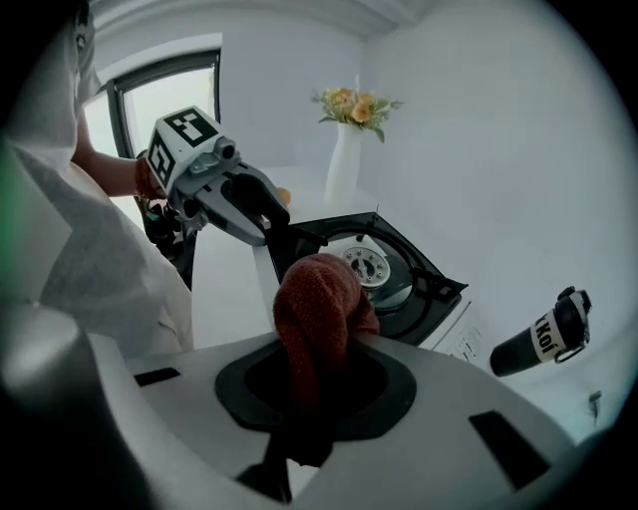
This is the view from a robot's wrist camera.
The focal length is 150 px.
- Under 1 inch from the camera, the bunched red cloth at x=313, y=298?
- No.
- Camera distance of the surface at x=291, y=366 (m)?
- Approx. 0.065 metres.
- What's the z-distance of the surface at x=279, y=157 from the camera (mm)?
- Approx. 1065 millimetres.
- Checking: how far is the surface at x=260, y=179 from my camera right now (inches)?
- Approx. 7.7 inches.
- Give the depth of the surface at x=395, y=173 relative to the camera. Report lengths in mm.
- Approx. 849 millimetres.
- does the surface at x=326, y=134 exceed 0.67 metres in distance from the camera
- Yes.
